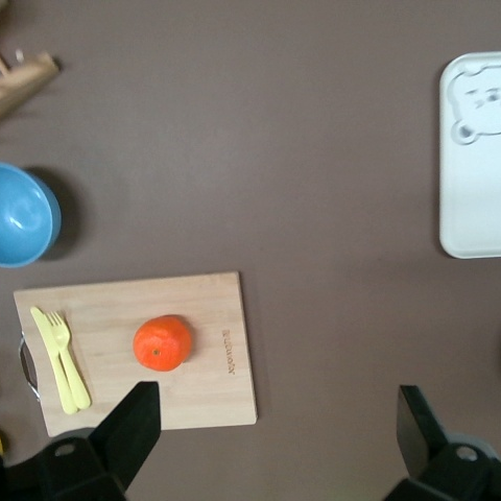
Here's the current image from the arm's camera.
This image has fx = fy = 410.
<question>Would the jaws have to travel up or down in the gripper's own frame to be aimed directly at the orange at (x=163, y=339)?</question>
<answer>Down</answer>
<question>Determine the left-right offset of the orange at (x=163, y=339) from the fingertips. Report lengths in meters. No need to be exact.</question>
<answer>Left: 0.18 meters</answer>
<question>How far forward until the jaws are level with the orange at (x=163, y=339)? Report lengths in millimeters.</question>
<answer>362 millimeters</answer>
